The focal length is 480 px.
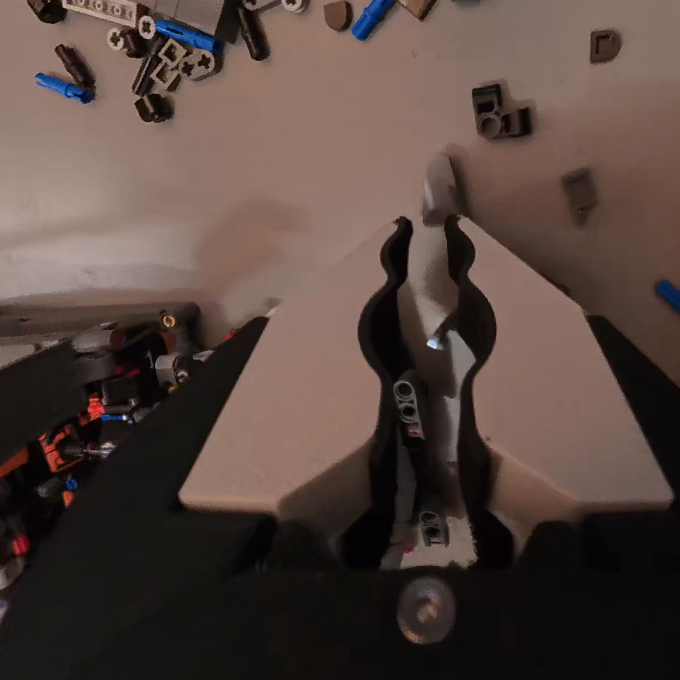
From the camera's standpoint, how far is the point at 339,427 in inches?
3.01

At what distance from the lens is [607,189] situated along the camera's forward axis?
127 mm

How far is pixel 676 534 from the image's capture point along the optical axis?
57 millimetres

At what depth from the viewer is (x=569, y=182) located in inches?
5.05

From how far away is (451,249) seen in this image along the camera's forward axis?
0.119m

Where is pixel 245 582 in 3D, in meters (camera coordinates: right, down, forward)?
(-0.009, 0.025, 0.058)

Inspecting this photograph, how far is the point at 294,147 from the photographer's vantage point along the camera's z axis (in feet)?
0.549

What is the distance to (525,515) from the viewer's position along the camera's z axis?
6.9 cm

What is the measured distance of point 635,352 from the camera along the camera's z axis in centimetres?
7.9

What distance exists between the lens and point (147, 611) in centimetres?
6.2

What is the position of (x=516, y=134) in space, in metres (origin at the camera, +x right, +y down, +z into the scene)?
(0.051, -0.060, 0.127)

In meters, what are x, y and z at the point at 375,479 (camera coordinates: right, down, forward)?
(0.006, 0.020, 0.076)
